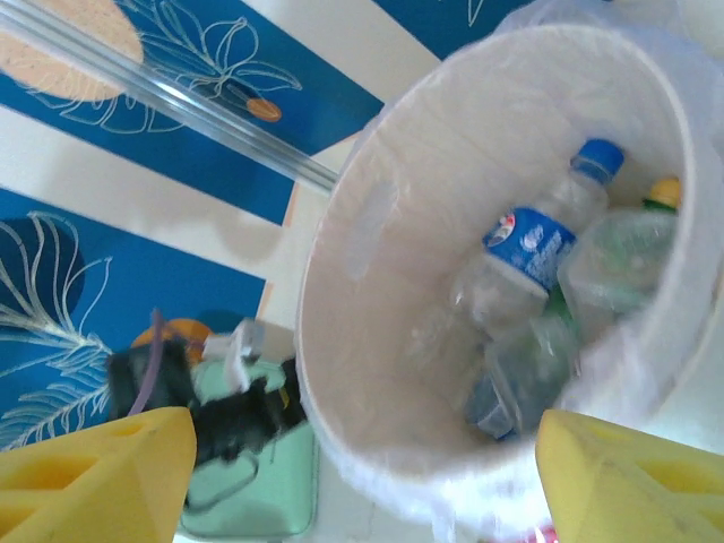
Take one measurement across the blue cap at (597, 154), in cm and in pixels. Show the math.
Physical size ~ 2.8 cm
Edge pixels: (581, 147), (620, 165)
Size in pixels = sqrt((620 - 581)**2 + (165 - 147)**2) = 43 px
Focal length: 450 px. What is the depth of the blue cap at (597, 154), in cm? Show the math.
Distance = focal length * physical size / size in pixels = 450 * 2.8 / 43 = 29.3 cm
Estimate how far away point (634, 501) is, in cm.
6.3
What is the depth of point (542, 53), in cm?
25.2
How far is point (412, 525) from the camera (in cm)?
55.2
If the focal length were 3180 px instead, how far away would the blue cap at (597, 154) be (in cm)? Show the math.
Distance = focal length * physical size / size in pixels = 3180 * 2.8 / 43 = 207.1 cm
